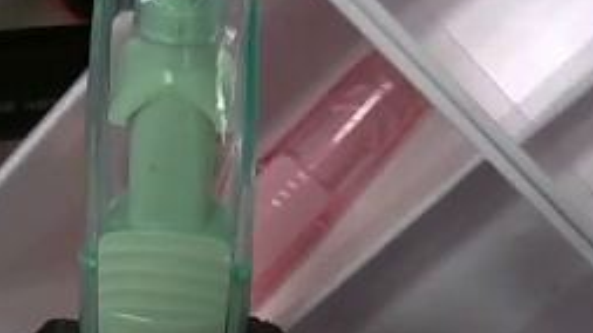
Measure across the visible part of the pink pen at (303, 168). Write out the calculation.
True size ≈ 2.5 cm
Opposite edges: (275, 144), (348, 207)
Size in the image = √((348 − 275)² + (207 − 144)²) = 96 px
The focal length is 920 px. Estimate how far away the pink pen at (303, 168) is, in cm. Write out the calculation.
Depth = focal length × true size / size in the image = 920 × 2.5 / 96 = 24.0 cm
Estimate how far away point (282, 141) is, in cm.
24.1
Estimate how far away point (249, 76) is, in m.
0.136
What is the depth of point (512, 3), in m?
0.223
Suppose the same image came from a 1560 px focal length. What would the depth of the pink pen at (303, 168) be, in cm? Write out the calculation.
Depth = focal length × true size / size in the image = 1560 × 2.5 / 96 = 40.6 cm
